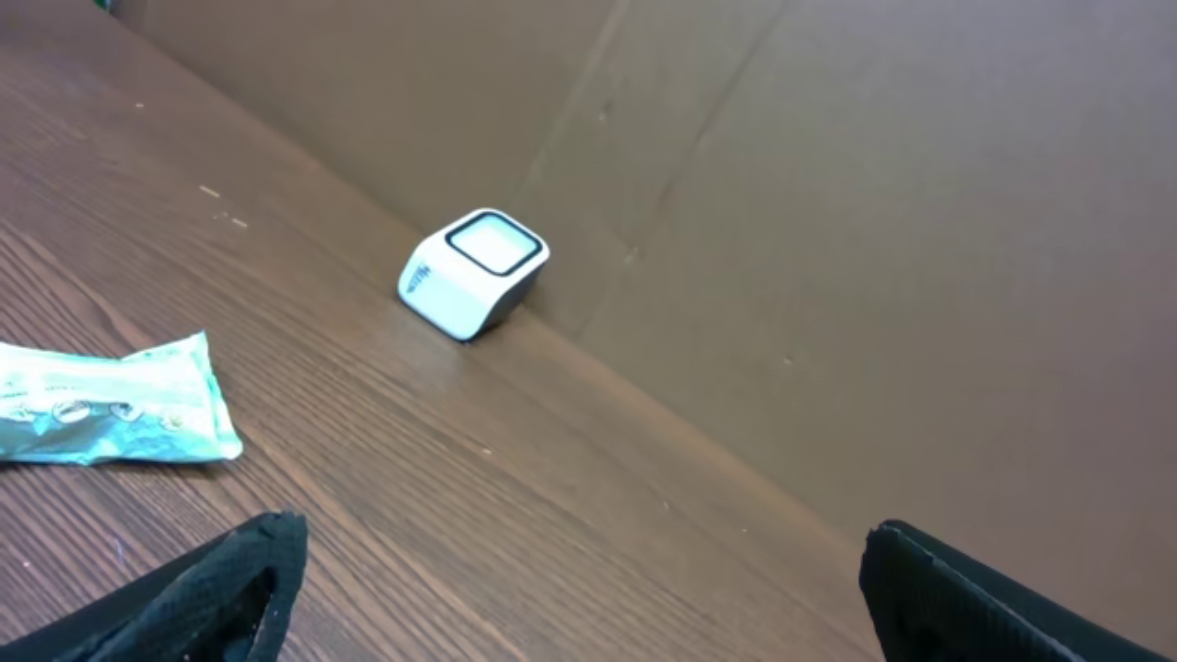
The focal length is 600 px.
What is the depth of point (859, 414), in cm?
59.9
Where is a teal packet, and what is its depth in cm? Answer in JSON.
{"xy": [111, 409], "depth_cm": 26.4}
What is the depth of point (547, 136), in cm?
66.1
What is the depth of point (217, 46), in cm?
80.5
